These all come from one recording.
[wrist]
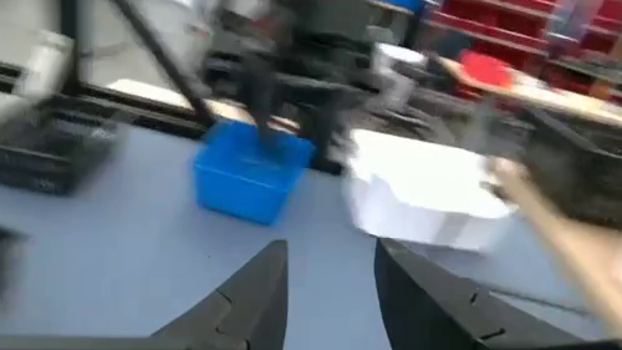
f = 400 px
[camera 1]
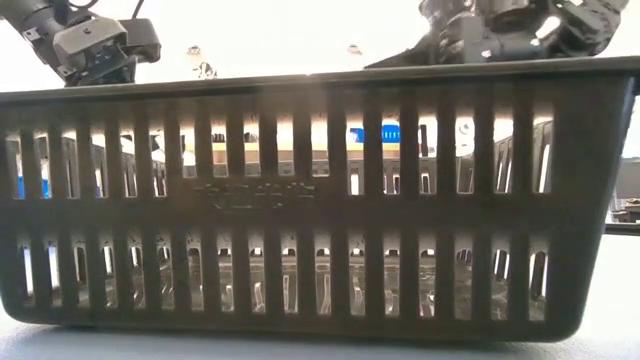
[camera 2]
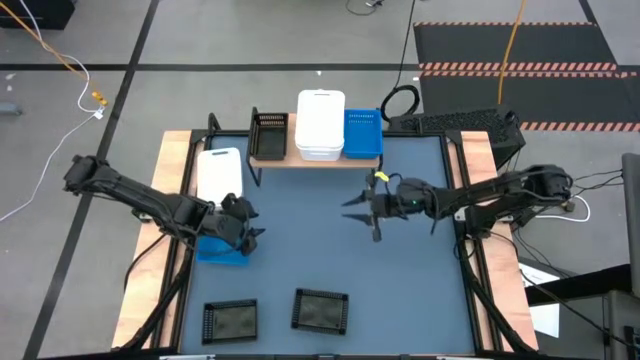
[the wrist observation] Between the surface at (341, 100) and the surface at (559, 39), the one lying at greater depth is the surface at (559, 39).
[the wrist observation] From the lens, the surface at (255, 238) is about 44.0 cm away.
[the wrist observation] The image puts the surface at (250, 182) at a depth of 41.8 cm.
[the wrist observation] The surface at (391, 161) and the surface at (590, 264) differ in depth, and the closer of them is the surface at (590, 264).
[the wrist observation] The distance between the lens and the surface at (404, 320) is 8.4 cm.
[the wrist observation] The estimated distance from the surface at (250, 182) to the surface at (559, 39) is 367.4 cm.
